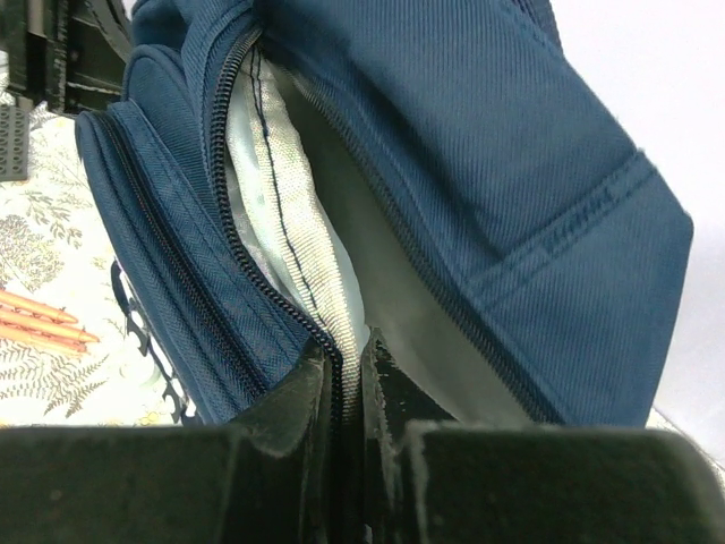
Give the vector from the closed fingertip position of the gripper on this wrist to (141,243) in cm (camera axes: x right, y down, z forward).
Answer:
(-6.8, -2.9, 0.8)

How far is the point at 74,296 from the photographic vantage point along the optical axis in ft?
1.66

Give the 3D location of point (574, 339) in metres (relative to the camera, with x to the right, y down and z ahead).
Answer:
(0.051, 0.016, 0.118)

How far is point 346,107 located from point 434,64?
23 mm

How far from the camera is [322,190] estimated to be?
13.2 cm

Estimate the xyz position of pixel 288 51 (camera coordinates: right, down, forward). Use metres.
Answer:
(-0.019, -0.056, 0.124)

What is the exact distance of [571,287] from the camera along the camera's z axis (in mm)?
115

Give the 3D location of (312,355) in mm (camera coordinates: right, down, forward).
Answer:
(-12, 20, 115)

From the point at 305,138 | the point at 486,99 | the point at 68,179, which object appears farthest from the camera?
the point at 68,179

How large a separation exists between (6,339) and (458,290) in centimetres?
51.0

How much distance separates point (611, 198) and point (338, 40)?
0.07m

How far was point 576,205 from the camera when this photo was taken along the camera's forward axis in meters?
0.12

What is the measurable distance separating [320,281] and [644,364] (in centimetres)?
8.5

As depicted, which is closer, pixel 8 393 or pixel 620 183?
pixel 620 183

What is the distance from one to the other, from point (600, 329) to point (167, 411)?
44.2 centimetres

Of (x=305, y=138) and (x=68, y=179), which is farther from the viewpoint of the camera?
(x=68, y=179)

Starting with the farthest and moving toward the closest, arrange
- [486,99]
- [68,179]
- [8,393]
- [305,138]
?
[68,179]
[8,393]
[305,138]
[486,99]

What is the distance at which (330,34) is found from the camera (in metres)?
0.12

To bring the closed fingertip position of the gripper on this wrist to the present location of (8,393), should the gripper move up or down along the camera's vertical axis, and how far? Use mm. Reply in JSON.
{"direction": "down", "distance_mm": 92}

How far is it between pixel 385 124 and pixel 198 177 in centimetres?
6.9

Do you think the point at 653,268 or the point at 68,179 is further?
the point at 68,179

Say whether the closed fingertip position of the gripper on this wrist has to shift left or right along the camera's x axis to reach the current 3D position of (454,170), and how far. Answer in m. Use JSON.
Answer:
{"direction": "right", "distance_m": 0.025}

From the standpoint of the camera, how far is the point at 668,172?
0.49 metres

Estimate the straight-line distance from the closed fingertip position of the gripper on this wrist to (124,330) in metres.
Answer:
0.43

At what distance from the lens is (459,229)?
0.12 m

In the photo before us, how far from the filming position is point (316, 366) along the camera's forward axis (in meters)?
0.11

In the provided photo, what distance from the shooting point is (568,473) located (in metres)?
0.03
